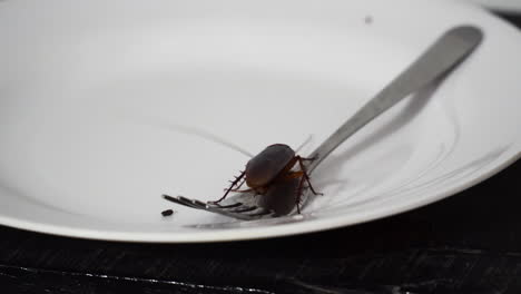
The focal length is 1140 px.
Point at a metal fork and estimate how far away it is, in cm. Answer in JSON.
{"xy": [367, 113], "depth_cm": 51.6}
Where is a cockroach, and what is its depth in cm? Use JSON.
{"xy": [274, 178], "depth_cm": 45.9}
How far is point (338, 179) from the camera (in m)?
0.482
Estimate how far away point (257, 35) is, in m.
0.609
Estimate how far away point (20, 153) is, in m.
0.511
